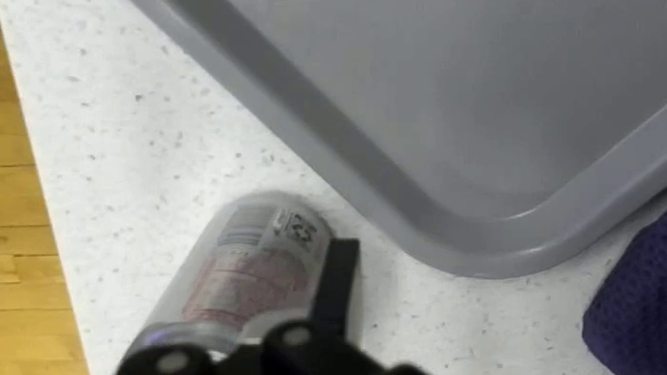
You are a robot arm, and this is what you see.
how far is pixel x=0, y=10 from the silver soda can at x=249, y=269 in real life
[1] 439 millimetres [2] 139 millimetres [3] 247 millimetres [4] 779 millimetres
2
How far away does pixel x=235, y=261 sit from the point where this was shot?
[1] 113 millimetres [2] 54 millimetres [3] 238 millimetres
3
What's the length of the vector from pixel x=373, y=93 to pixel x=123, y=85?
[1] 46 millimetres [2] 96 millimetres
2
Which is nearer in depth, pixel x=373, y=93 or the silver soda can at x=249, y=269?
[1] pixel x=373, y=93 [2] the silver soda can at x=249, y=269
2
